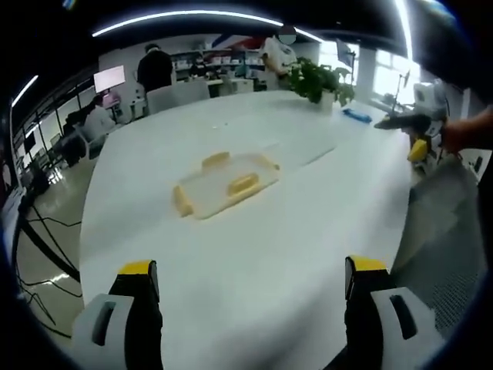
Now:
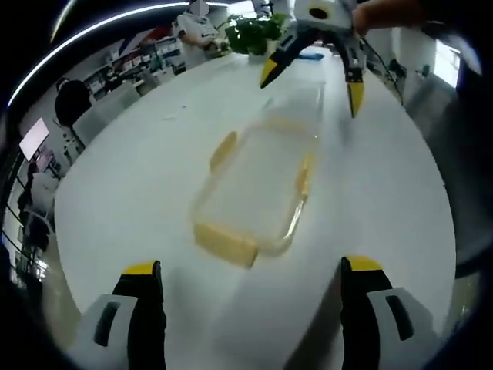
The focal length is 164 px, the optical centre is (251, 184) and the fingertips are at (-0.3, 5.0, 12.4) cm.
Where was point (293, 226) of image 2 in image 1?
[219, 213]
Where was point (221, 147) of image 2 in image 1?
[212, 157]
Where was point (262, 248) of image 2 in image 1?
[194, 213]
